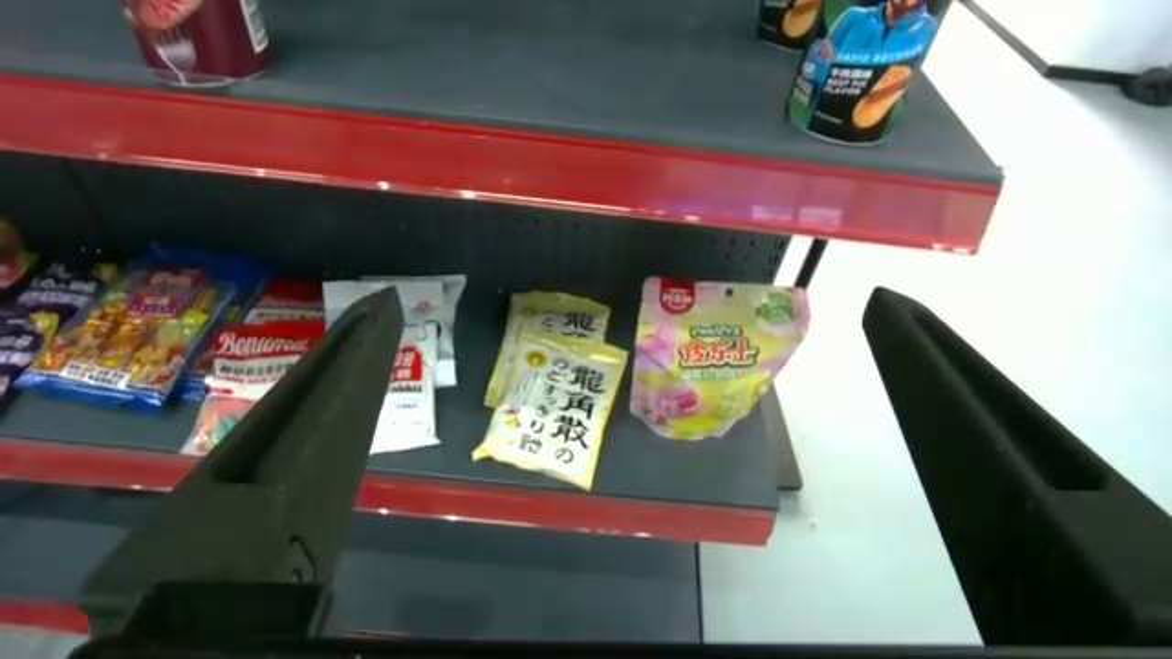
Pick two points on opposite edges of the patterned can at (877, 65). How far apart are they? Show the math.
Actual size ≈ 5.4 cm
Edge pixels: (818, 40), (910, 80)
Size in the image = √((910 - 818)² + (80 - 40)²) = 100 px
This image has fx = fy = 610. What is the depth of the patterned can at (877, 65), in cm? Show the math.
Distance from the camera = focal length × actual size / size in the image = 610 × 5.4 / 100 = 32.9 cm
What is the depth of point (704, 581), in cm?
111.8
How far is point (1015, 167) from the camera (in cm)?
215.9
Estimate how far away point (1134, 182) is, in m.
2.18
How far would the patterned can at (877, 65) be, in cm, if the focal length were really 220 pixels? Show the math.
Distance from the camera = focal length × actual size / size in the image = 220 × 5.4 / 100 = 11.9 cm
